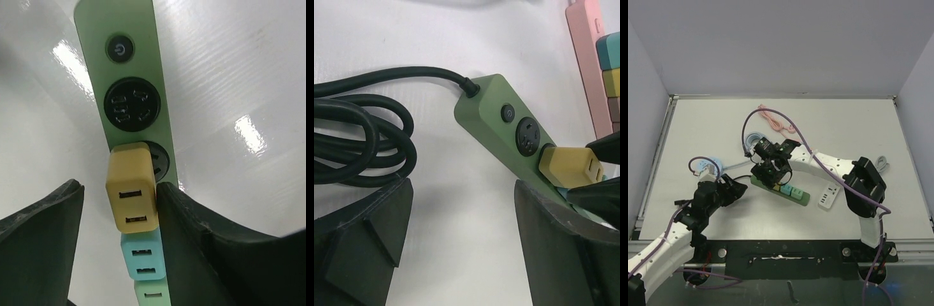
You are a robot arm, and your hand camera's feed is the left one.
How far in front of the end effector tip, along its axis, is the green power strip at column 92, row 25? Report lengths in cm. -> 6.3 cm
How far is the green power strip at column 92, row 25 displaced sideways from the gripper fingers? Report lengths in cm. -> 1.5 cm left
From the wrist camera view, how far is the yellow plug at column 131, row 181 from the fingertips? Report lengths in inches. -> 0.6 in
